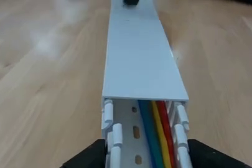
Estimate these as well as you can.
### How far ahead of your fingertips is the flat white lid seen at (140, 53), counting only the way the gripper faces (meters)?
0.064 meters.

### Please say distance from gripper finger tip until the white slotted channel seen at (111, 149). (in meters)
0.024 meters.

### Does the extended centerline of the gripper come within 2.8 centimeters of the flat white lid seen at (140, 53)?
No.

